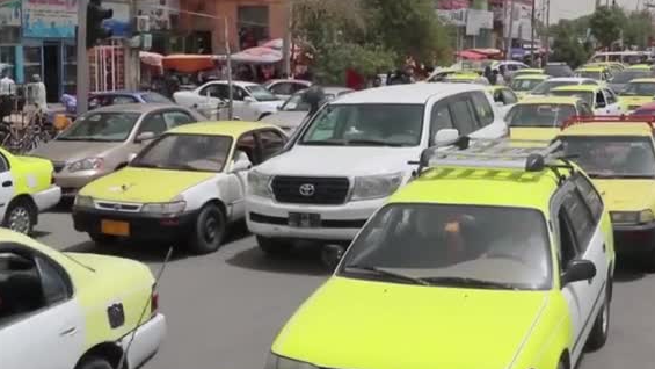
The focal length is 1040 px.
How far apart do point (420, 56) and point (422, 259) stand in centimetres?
3548

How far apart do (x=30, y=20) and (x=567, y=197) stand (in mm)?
28094

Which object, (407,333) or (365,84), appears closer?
(407,333)

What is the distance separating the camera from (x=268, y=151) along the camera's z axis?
1362 cm

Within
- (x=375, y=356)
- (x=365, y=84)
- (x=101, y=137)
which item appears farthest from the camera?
(x=365, y=84)

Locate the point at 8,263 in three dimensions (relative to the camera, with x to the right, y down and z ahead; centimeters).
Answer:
(-181, 45, 588)

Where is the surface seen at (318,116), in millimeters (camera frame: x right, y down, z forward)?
(-113, -825, 12613)

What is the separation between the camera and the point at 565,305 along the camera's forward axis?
240 inches

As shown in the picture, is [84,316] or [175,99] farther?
[175,99]

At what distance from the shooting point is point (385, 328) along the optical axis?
5.60 meters

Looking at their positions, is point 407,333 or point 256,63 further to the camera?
point 256,63

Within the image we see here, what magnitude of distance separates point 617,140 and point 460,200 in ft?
18.9

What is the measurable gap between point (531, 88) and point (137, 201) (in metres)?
21.2

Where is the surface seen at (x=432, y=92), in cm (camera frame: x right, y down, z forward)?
(131, -115, 1290)

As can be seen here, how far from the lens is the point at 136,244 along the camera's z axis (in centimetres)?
1259

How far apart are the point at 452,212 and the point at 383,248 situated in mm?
510

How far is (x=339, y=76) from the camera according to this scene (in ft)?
119

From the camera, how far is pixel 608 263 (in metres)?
7.87

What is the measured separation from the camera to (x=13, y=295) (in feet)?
18.5

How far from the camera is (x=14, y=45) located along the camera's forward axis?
3236cm

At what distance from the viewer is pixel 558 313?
5.91 m

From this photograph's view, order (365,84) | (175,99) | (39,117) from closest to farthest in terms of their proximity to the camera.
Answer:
(39,117)
(175,99)
(365,84)

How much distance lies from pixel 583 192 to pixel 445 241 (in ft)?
5.89
